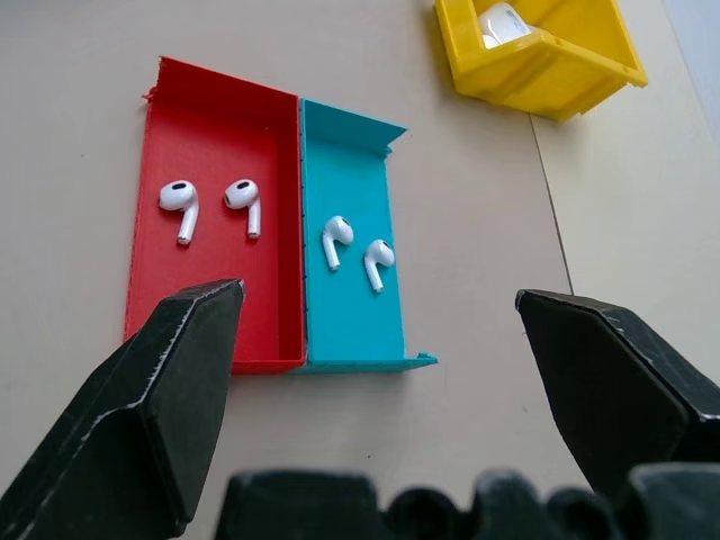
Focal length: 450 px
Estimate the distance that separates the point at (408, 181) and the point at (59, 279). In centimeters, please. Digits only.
21.4
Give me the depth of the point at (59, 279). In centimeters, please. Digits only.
18.9
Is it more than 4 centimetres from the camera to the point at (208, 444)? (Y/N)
Y
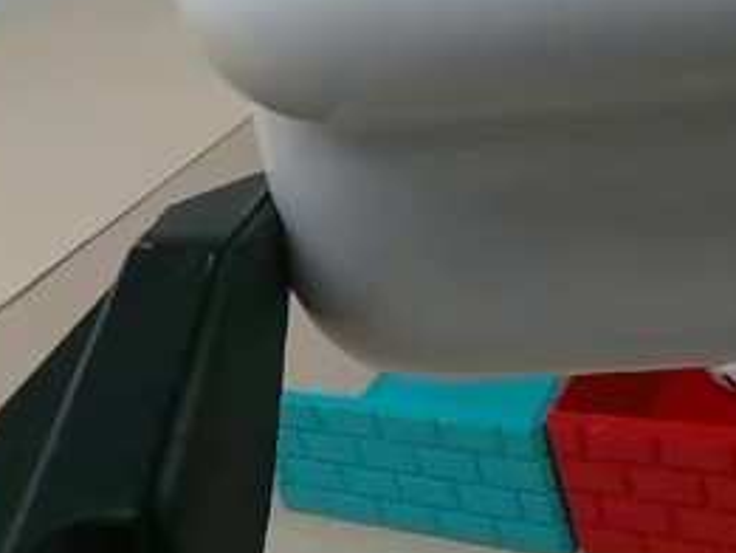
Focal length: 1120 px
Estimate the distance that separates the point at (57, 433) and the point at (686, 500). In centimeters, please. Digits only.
14.7
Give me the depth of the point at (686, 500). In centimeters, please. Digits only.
19.3
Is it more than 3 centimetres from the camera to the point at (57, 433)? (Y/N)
Y
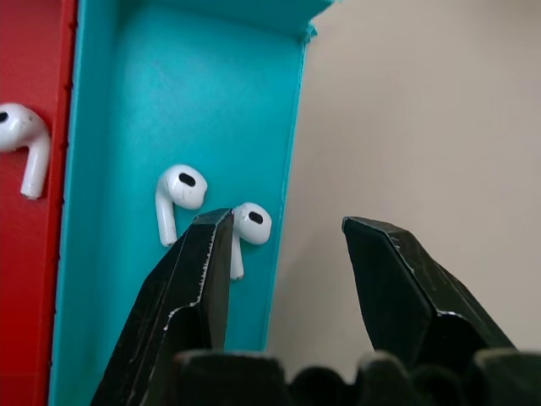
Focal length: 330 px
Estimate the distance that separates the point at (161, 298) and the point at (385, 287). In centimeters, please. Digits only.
4.8
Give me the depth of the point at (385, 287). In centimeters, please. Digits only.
7.5
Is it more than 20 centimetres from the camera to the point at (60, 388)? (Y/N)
N
